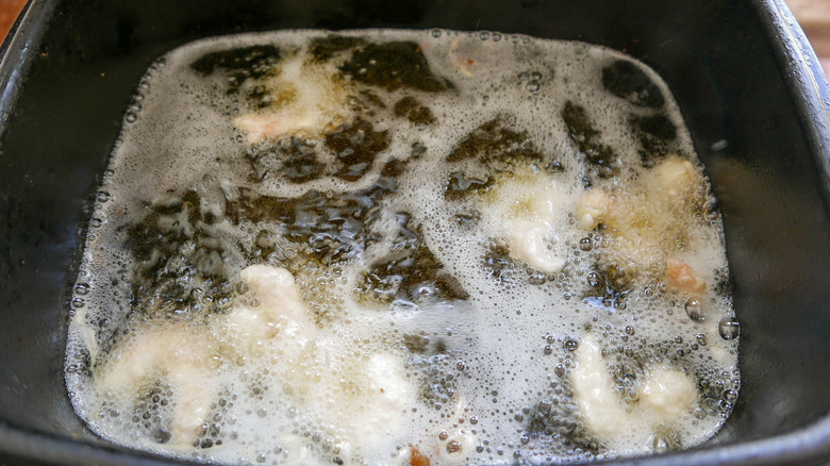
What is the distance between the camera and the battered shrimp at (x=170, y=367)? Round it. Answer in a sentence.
Looking through the camera, the battered shrimp at (x=170, y=367) is about 32 centimetres away.
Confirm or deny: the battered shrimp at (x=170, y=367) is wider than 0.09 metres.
No.
